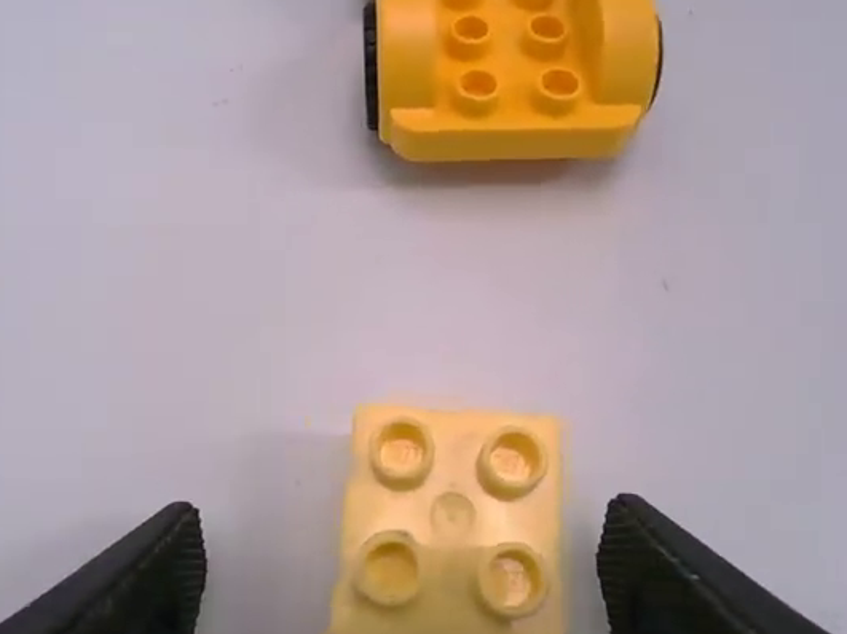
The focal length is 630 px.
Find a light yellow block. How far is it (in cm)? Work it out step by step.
Position in the image: (445, 596)
Endpoints: (342, 544), (559, 544)
Size in pixels = 559 - 342 = 217 px
Physical size ≈ 2.9 cm
Distance from the camera = focal length · physical size / size in pixels = 630 · 2.9 / 217 = 8.4 cm
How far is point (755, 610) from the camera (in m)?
0.06
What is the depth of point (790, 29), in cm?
16.6
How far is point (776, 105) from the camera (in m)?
0.15
